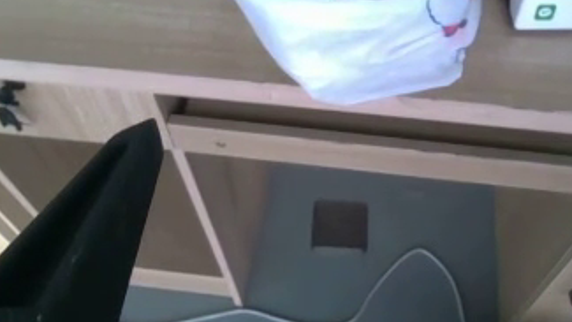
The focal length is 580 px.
### Any idea how far point (425,219) is from point (321,213)?
A) 416 mm B) 217 mm
B) 217 mm

### I'd like the distance from the camera to point (425,219).
A) 581 mm B) 1209 mm
B) 1209 mm

### How much more depth does point (308,298) have than point (409,168)?
A) 818 mm B) 521 mm C) 1286 mm
B) 521 mm

### Given point (497,118) and point (321,213), return the one closer to the camera.
A) point (321,213) B) point (497,118)
B) point (497,118)

### Relative to the camera, is point (375,312) farther off than point (525,275)?
A) Yes B) No
A) Yes

### How much distance lies between point (308,298) and point (497,118), point to point?
A) 1090 mm B) 715 mm
B) 715 mm

